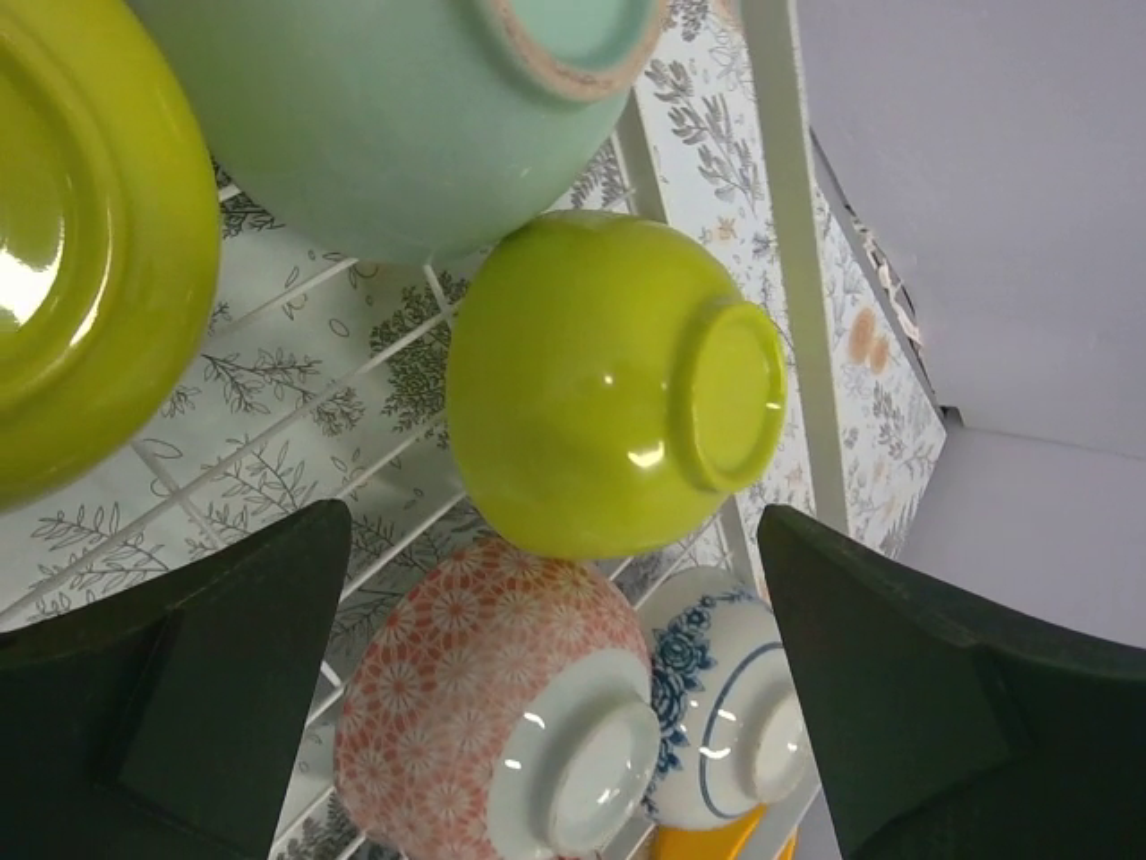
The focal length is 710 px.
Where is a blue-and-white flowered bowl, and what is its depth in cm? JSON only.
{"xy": [735, 739], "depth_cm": 27.3}
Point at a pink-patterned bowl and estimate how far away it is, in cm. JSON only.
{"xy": [498, 739], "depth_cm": 18.9}
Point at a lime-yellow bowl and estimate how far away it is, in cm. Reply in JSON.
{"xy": [615, 375], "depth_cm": 17.3}
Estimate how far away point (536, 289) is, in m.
0.181
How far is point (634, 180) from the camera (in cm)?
23.6
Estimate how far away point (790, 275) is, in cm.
21.9
